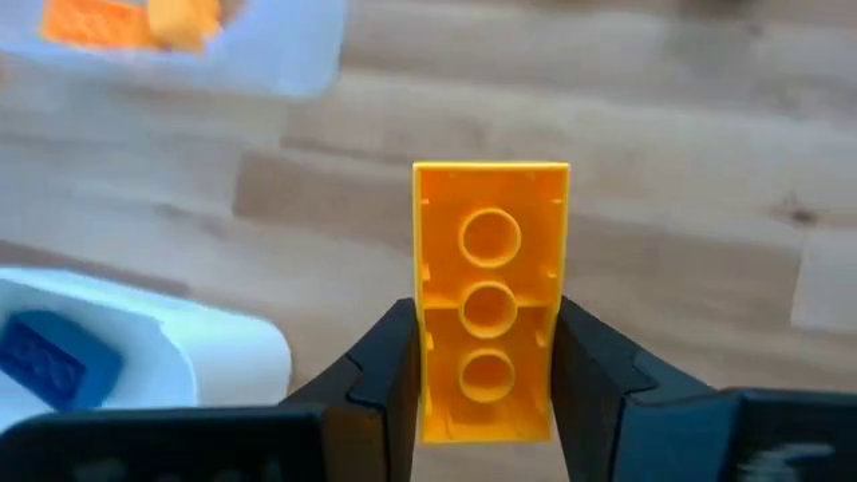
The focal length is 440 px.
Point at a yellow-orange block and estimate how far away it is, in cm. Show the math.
Position in the image: (489, 205)
Endpoints: (492, 164), (492, 441)
Size in the image = 441 − 164 = 277 px
Actual size ≈ 6.1 cm
Distance = focal length × actual size ÷ size in the image = 440 × 6.1 ÷ 277 = 9.7 cm
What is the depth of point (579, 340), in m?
0.08
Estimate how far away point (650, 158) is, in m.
0.21
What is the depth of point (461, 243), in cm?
9.0
